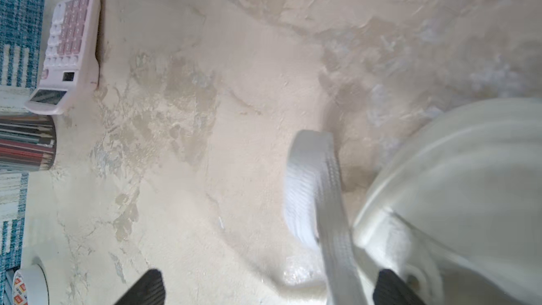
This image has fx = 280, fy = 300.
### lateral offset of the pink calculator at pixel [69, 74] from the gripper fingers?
0.231 m left

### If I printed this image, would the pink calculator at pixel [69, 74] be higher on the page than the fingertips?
Yes

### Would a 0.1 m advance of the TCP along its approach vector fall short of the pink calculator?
Yes

